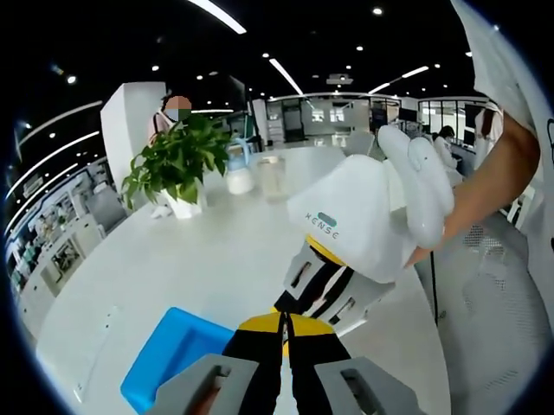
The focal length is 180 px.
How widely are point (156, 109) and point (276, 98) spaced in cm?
389.1

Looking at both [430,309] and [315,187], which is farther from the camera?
[430,309]

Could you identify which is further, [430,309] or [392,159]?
[430,309]

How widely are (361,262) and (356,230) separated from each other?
0.014m

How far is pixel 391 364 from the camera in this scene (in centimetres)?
14.7

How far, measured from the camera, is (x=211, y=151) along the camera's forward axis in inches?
18.46

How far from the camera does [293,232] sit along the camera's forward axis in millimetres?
418

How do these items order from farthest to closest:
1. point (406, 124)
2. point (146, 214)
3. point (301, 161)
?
point (406, 124), point (301, 161), point (146, 214)

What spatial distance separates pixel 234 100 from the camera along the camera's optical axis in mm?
1643

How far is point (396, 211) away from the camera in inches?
2.67

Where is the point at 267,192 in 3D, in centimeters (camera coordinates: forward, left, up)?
(55.8, 6.0, 9.9)

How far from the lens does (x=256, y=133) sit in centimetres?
172.5

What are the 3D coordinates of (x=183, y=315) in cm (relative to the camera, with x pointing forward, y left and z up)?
(19.7, 14.0, -12.3)

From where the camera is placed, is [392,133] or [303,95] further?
[303,95]

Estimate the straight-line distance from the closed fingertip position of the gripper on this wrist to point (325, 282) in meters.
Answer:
0.047

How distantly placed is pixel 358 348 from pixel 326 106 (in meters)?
6.121

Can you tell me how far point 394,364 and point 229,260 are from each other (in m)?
0.344

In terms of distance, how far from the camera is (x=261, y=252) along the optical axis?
14.57 inches

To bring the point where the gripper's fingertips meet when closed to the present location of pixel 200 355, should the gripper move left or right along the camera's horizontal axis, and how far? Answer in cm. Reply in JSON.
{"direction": "left", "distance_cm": 12.5}

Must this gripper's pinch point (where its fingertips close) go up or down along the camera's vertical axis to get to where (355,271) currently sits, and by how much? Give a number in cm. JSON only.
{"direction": "up", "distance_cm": 2.2}

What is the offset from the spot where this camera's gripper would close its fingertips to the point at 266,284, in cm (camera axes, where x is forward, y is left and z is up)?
(18.1, 3.9, -4.4)

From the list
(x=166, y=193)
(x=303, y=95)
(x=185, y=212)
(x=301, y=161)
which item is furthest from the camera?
(x=303, y=95)

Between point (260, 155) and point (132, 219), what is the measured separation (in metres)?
1.043

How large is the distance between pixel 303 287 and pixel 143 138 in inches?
127.13

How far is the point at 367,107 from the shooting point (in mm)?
4511

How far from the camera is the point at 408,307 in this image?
0.209 metres

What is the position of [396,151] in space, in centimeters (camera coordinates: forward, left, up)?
(6.5, -4.8, 3.2)
